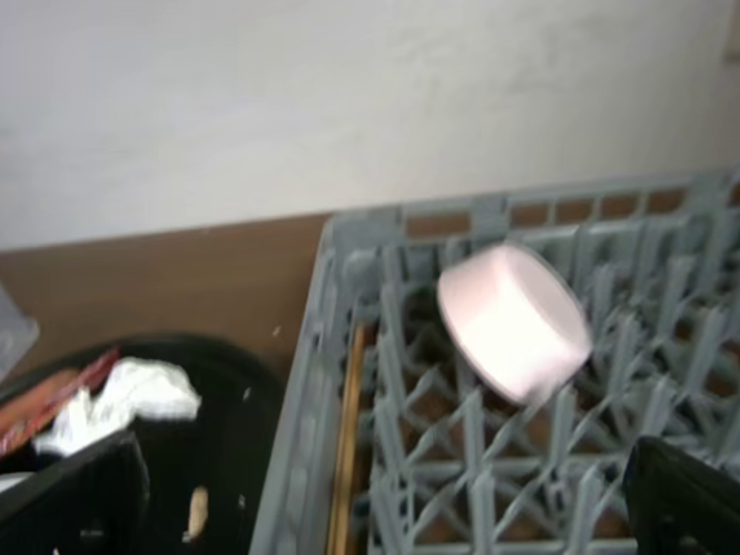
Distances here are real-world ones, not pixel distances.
### How much is the distance from the point at (x=426, y=207) to the point at (x=608, y=259)? Tell me briefly.
Around 17.9 cm, point to point.

### Guess how far the point at (x=682, y=213) is from the lens. Tell me briefly.
Maybe 44.7 cm.

### Between the point at (x=127, y=244) and the point at (x=60, y=258), what's the distance? Tell me briefly.
Looks like 9.8 cm.

